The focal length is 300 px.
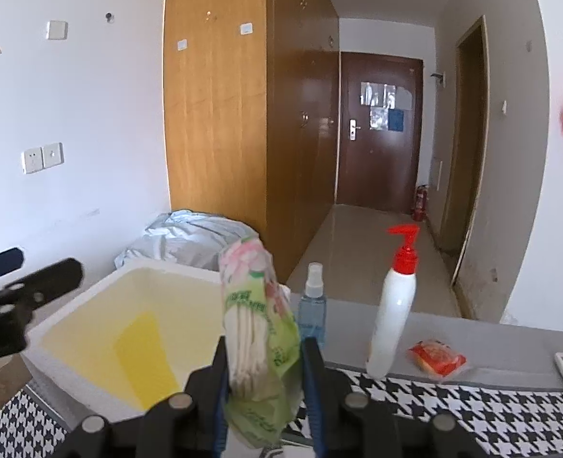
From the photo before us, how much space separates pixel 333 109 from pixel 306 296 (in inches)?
123.61

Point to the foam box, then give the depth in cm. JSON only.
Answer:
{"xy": [74, 321], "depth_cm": 19.9}

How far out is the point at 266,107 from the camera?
4.226ft

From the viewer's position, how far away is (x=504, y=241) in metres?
1.226

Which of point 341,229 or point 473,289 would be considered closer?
point 473,289

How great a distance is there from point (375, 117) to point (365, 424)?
3.809 meters

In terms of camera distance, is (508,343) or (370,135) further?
(370,135)

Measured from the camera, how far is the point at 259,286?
0.353 ft

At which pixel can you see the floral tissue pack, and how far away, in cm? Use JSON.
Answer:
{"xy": [259, 326], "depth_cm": 9.6}

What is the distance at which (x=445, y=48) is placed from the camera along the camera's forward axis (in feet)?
7.753

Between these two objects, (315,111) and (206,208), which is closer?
(206,208)

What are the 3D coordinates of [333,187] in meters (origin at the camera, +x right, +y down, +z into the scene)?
(0.670, -0.534, 3.727)

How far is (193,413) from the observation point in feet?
0.218

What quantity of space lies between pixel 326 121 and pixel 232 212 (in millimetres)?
1739

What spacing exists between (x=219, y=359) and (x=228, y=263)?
0.141 feet

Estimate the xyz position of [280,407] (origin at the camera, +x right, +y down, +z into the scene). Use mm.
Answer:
(0, 62, 90)

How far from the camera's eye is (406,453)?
2.25 inches

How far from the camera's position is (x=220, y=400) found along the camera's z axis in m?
0.074

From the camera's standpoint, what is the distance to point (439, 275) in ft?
6.993
